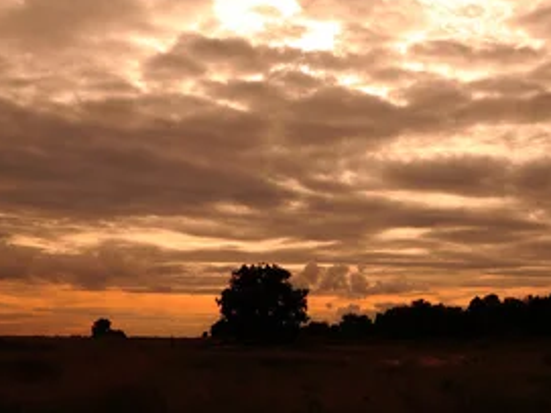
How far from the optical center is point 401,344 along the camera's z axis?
74.9 metres

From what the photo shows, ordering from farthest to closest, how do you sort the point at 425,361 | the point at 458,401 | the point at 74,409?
1. the point at 425,361
2. the point at 458,401
3. the point at 74,409

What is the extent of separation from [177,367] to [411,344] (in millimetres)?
55580

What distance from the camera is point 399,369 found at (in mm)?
29173

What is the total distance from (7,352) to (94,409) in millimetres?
20534

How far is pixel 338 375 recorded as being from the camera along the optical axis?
23961 millimetres

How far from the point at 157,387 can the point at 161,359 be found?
21.6 feet

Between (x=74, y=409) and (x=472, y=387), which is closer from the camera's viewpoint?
(x=74, y=409)

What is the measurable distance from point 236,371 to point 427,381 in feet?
17.9

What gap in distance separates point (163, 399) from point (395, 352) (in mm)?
37265

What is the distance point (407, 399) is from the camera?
59.2 ft

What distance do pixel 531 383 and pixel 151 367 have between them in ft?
33.9

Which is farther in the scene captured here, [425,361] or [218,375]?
[425,361]

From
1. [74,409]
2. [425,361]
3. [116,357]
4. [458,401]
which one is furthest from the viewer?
[425,361]

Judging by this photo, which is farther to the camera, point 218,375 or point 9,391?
point 218,375

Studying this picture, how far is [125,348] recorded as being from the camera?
27.0m

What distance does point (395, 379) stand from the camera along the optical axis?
23279 mm

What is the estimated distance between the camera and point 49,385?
60.3ft

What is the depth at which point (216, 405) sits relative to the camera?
15983 millimetres

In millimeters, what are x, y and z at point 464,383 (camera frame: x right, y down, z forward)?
(5131, 4770, 21851)

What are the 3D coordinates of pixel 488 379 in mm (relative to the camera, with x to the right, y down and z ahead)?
(6154, 4958, 23167)

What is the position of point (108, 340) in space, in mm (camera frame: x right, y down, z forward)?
(-6973, 5624, 35354)

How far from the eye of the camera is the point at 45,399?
644 inches
